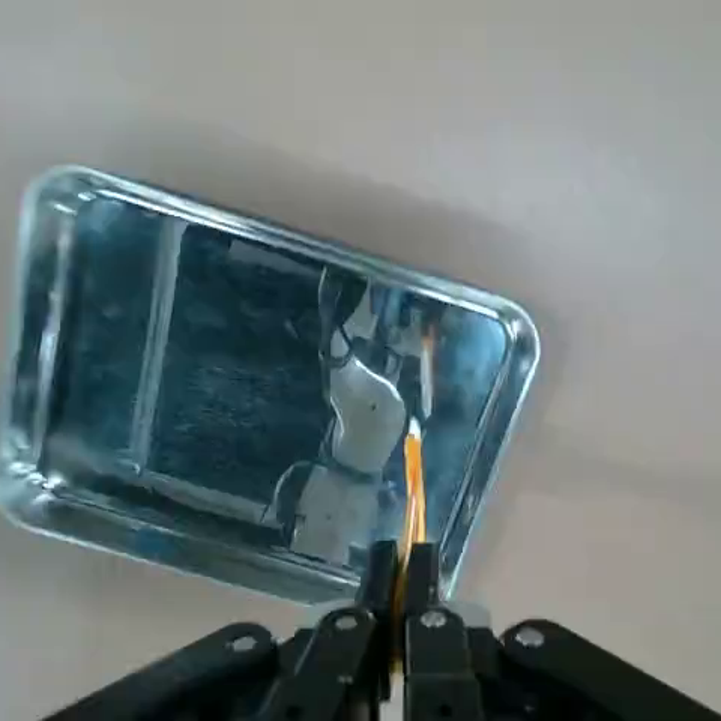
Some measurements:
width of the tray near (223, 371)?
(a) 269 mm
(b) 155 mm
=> a
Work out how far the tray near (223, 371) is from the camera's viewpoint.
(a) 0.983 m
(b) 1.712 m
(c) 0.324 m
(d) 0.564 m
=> c
